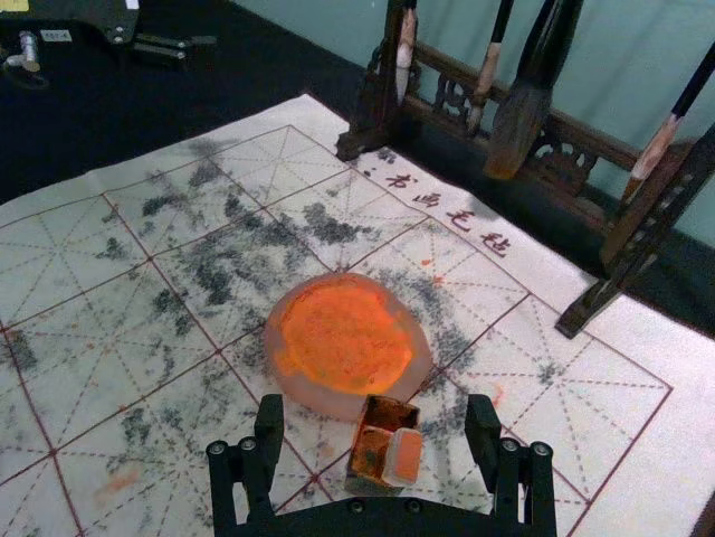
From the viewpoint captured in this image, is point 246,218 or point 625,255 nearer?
point 625,255

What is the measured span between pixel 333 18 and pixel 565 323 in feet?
1.602

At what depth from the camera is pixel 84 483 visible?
22.1 cm

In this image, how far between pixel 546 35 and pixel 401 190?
0.569 feet

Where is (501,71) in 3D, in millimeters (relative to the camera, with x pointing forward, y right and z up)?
(428, 143, 194)

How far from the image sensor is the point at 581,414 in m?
0.253

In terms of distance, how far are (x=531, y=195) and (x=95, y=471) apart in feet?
1.229

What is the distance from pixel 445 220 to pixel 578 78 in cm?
17.6

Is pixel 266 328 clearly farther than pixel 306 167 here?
No

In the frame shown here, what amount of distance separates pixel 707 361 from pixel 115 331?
0.379 metres

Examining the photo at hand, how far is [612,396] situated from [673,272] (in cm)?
13.5

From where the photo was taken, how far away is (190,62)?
0.330m

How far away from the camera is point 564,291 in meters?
0.317

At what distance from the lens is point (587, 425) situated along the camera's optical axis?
0.249 m

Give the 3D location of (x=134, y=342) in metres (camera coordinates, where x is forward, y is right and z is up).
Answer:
(0.277, -0.140, -0.047)

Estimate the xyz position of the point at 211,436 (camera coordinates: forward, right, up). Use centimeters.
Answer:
(24.0, -7.8, -9.2)

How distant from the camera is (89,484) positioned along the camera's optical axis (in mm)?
221

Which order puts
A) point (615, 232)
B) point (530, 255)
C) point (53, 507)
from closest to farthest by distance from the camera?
1. point (53, 507)
2. point (615, 232)
3. point (530, 255)

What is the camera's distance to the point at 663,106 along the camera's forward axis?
0.344m

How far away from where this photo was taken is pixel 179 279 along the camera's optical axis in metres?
0.313

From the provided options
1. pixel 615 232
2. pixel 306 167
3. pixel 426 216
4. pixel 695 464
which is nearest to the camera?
pixel 695 464

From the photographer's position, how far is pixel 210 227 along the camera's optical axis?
0.351m

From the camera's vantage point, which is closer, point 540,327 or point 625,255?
point 625,255
